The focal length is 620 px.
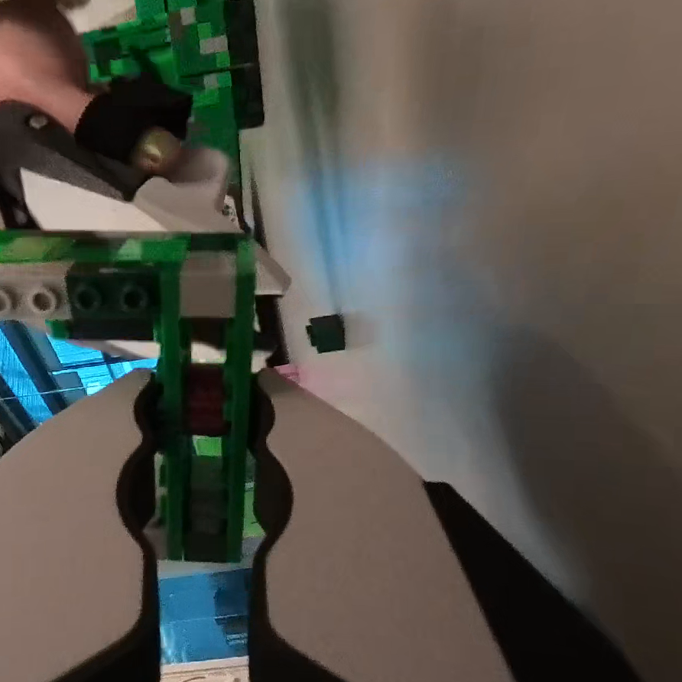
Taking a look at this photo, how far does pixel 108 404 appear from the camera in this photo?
0.104m

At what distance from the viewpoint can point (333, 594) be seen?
7.5 cm

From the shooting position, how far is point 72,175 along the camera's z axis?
18.4cm

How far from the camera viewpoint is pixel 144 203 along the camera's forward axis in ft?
0.615

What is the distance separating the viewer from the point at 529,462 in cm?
9.4

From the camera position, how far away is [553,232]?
83 millimetres

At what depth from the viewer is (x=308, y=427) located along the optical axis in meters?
0.106

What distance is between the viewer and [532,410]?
9.2cm

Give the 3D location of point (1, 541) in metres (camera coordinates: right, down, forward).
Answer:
(-0.046, 0.027, 0.072)

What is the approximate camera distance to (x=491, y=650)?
72mm
